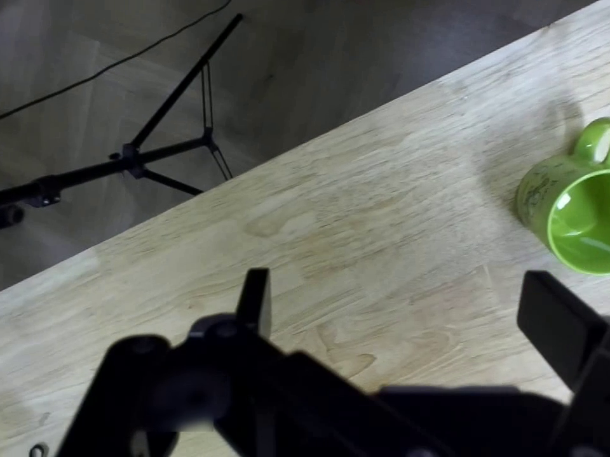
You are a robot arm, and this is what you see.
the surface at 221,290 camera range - 53.8 cm.
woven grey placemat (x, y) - Not in view.
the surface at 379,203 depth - 47.8 cm.
